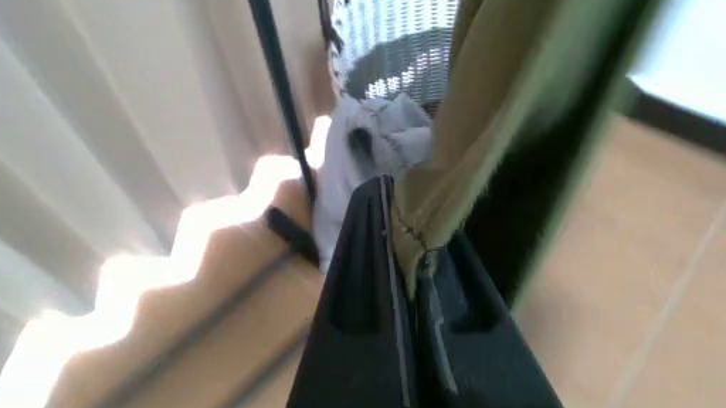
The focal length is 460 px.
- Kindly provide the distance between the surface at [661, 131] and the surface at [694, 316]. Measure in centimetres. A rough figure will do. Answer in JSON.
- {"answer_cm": 46}
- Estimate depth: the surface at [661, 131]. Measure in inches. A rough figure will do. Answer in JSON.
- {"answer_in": 41}
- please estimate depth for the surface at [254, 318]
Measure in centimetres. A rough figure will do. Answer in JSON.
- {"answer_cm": 83}
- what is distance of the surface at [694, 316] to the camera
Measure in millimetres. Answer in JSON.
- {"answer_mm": 789}
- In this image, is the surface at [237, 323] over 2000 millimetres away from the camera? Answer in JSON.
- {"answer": false}
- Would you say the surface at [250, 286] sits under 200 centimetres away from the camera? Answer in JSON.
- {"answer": true}
